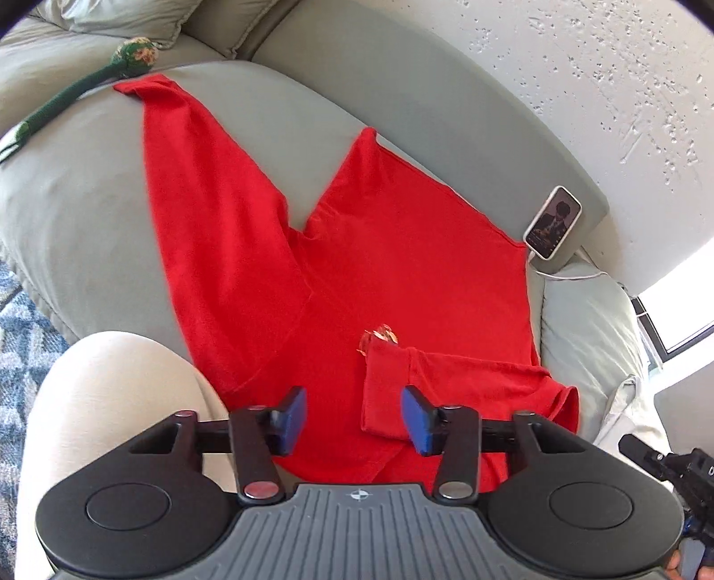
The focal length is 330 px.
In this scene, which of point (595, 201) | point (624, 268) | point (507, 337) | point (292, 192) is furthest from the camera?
point (624, 268)

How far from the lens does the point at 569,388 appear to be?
35.4 centimetres

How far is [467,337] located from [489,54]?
0.680 m

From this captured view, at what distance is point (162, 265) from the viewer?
203 millimetres

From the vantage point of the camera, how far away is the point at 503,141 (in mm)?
572

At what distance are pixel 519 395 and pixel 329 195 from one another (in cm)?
32.4

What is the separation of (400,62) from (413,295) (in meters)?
0.535

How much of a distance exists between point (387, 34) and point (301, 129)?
360mm

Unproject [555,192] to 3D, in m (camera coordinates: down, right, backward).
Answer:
(-0.254, 0.413, -0.584)

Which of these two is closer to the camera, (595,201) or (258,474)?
(258,474)

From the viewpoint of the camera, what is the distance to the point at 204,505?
5.1 cm

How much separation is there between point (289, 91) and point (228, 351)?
530 millimetres

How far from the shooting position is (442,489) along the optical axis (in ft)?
0.197

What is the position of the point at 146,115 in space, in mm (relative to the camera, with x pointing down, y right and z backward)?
(-230, -251, -275)

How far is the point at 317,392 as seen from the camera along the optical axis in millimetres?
216

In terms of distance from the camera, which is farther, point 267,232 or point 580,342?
point 580,342

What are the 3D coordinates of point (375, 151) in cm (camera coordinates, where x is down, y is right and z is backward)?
(-25.7, 2.3, -48.6)

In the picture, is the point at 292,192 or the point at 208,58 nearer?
the point at 292,192

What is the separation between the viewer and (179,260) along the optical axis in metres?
0.206

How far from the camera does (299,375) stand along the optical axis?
21.4cm

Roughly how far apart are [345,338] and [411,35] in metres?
0.673

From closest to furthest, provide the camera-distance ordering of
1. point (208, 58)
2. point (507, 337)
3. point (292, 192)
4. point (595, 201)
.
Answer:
1. point (292, 192)
2. point (507, 337)
3. point (208, 58)
4. point (595, 201)

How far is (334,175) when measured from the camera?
0.411 metres
